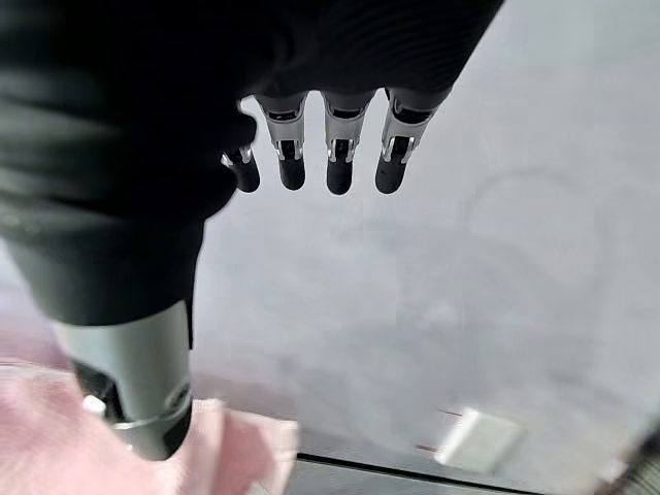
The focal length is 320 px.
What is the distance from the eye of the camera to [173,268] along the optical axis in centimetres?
6.3

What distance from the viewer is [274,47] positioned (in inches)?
2.34

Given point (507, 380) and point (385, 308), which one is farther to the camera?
point (507, 380)

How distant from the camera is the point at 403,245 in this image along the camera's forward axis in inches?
12.14

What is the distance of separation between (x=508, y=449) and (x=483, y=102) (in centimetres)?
45.4

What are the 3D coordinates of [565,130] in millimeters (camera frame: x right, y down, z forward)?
(233, -122, 301)

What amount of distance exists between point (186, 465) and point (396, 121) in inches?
9.91

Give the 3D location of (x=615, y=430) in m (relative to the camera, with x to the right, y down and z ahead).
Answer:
(0.467, 0.260, 0.497)

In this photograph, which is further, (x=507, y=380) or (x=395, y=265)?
(x=507, y=380)

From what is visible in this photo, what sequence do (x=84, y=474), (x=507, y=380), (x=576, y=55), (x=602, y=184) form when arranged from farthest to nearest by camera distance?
1. (x=507, y=380)
2. (x=602, y=184)
3. (x=576, y=55)
4. (x=84, y=474)

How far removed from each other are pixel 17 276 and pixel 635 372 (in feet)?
2.326

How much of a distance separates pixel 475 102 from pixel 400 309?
0.198 m

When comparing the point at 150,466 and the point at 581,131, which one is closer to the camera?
the point at 150,466

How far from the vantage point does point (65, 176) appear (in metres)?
0.047

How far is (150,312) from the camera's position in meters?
0.063

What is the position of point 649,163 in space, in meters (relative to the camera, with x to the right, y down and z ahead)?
(0.350, -0.103, 0.334)

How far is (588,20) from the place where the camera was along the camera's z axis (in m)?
0.270

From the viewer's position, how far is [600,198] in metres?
0.335

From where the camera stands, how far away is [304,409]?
1.157 ft

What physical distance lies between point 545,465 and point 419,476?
0.709 feet

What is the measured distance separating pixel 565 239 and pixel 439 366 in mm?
190

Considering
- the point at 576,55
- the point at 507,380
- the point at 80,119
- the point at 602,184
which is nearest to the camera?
the point at 80,119

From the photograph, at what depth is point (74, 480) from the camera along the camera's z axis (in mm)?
225
